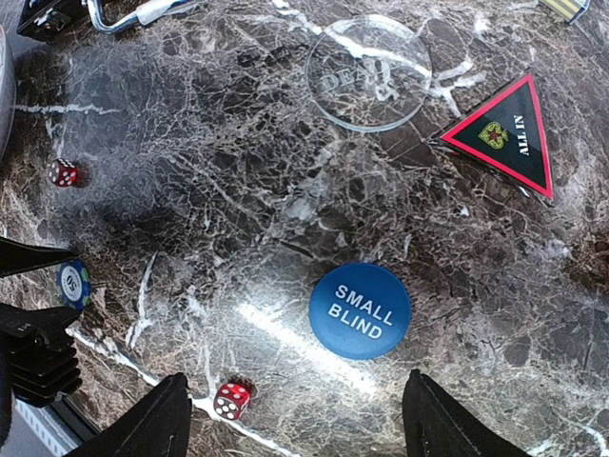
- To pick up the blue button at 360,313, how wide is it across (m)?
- 0.048 m.
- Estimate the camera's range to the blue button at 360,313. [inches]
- 5.8 in.
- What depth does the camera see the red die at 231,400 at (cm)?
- 15.6 cm.
